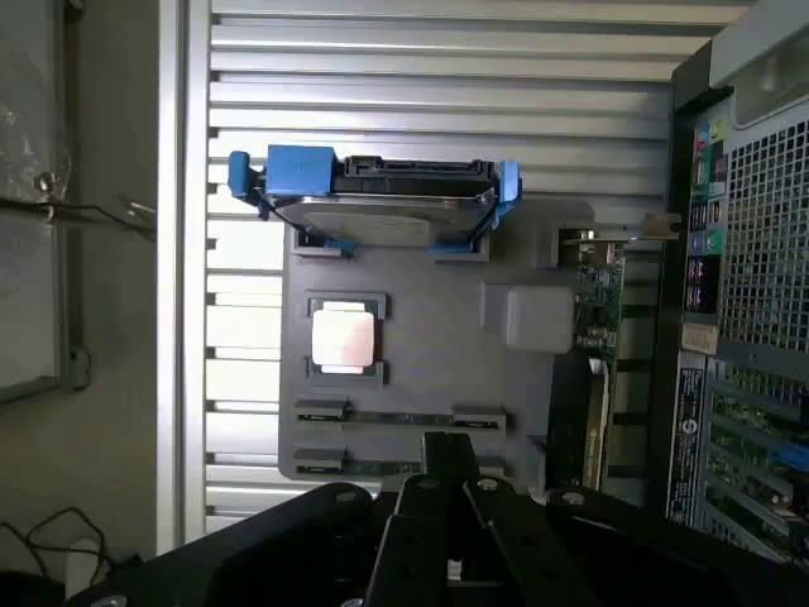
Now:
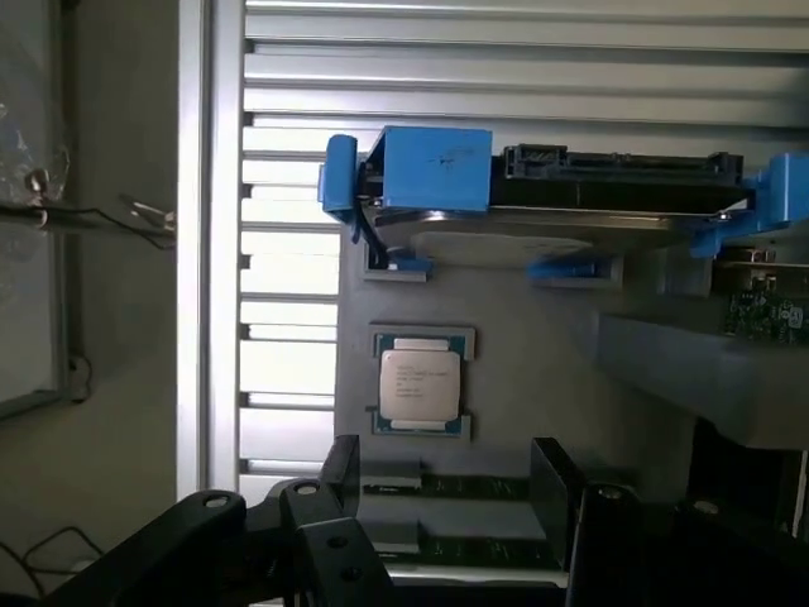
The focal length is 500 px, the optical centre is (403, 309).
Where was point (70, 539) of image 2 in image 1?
[70, 519]
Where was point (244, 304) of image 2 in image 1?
[210, 277]
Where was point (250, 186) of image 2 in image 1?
[216, 185]
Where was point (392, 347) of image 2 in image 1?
[321, 308]
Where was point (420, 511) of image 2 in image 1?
[345, 440]
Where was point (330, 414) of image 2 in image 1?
[277, 364]
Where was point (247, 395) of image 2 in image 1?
[212, 349]
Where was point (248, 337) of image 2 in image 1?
[214, 303]
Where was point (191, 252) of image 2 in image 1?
[168, 236]
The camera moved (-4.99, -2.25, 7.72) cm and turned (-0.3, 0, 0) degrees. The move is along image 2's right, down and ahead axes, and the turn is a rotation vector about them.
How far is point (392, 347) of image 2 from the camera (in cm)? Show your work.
In image 1: (321, 308)
Lens distortion: small
With the camera's turn undone = (321, 308) rotated by (0.3, 0, 0) degrees = (321, 305)
Parallax in x = 321 - 392 = -71 px
Pixels from centre = 321 - 403 = -82 px
Depth = (focal length * move right - pixels from centre * move ahead) / parallax = (500 * (-4.99) - (-82) * 7.72) / (-71) = (-2495 - (-633.04)) / (-71) = -1861.96 / (-71) = 26.2 cm
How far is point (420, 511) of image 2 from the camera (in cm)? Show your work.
In image 1: (345, 440)
Lens distortion: small
With the camera's turn undone = (345, 440) rotated by (0.3, 0, 0) degrees = (345, 437)
Parallax in x = 345 - 420 = -75 px
Pixels from centre = 345 - 403 = -58 px
Depth = (focal length * move right - pixels from centre * move ahead) / parallax = (500 * (-4.99) - (-58) * 7.72) / (-75) = (-2495 - (-447.76)) / (-75) = -2047.24 / (-75) = 27.3 cm
